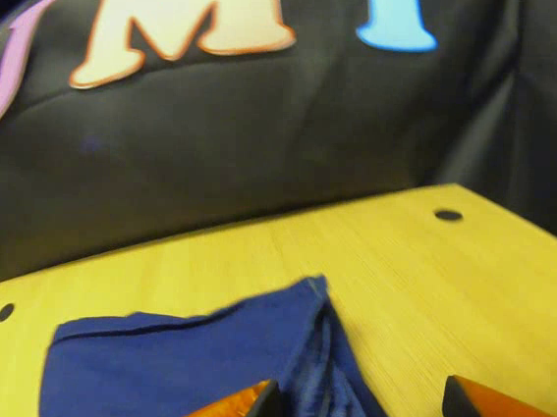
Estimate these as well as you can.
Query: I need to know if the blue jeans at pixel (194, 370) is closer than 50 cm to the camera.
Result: yes
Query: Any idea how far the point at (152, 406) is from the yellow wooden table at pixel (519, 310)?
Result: roughly 39.5 cm
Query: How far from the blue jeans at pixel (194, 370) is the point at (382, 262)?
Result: roughly 27.7 cm
